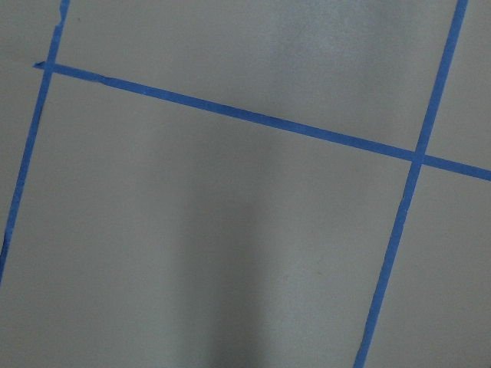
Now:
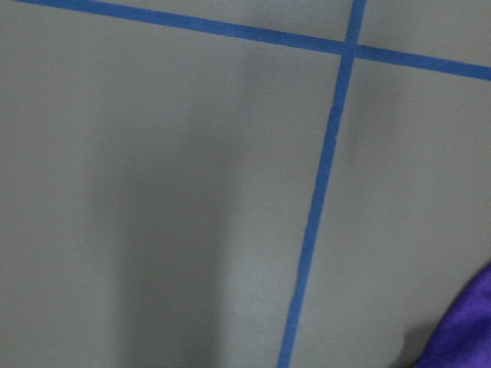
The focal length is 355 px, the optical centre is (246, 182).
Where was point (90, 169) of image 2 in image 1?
[206, 230]
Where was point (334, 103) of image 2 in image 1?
[404, 198]
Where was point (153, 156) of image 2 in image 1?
[256, 225]
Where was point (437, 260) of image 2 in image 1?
[480, 331]
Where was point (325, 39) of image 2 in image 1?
[400, 148]
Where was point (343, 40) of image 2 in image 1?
[413, 150]
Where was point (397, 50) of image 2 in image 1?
[457, 161]
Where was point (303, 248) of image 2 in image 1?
[369, 310]
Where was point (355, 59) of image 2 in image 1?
[423, 165]
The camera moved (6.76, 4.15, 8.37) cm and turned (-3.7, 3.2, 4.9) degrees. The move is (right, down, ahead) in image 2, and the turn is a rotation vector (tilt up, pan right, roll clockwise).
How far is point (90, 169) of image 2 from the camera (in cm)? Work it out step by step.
Match in image 1: (206, 230)
Lens distortion: small
Corrected for the turn = (206, 230) rotated by (3.7, -3.2, -4.9) degrees = (189, 211)
Parallax in x = 189 - 90 = 99 px
Pixels from centre = 189 - 246 = -57 px
Depth = (focal length × move right - pixels from centre × move ahead) / parallax = (355 × 6.76 - (-57) × 8.37) / 99 = (2399.8 - (-477.09)) / 99 = 2876.89 / 99 = 29.1 cm
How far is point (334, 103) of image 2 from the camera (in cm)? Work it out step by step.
Match in image 1: (404, 198)
Lens distortion: small
Corrected for the turn = (404, 198) rotated by (3.7, -3.2, -4.9) degrees = (381, 163)
Parallax in y = 163 - 103 = 60 px
Pixels from centre = 163 - 182 = -19 px
Depth = (focal length × move down - pixels from centre × move ahead) / parallax = (355 × 4.15 - (-19) × 8.37) / 60 = (1473.25 - (-159.03)) / 60 = 1632.28 / 60 = 27.2 cm
